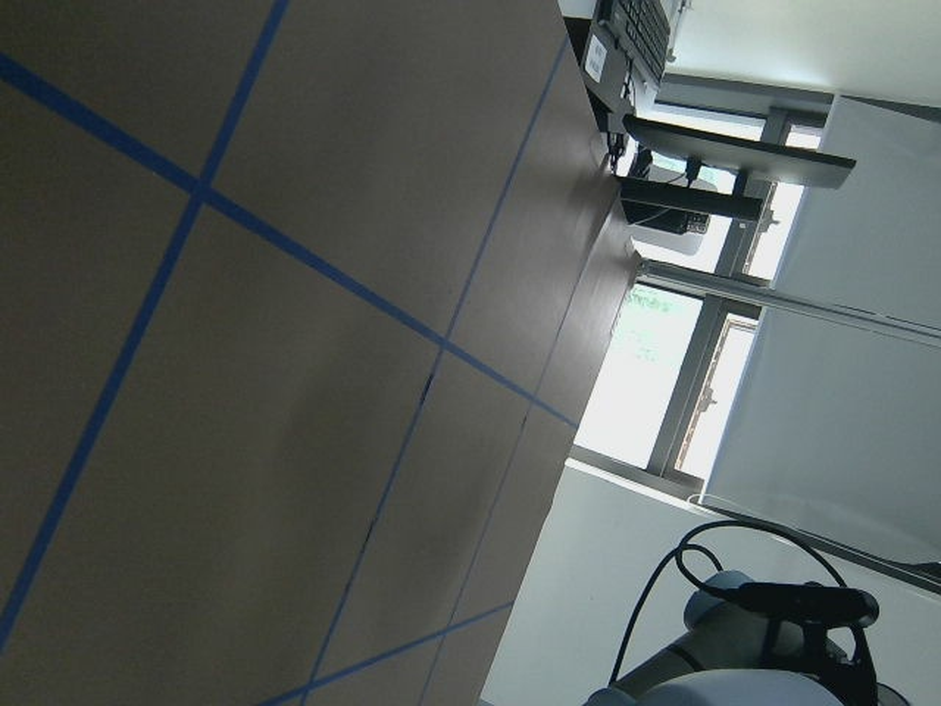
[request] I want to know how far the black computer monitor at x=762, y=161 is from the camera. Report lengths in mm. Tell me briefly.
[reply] Looks like 991 mm.
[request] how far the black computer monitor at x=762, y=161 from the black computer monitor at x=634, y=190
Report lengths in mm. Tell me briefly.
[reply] Around 253 mm, point to point.
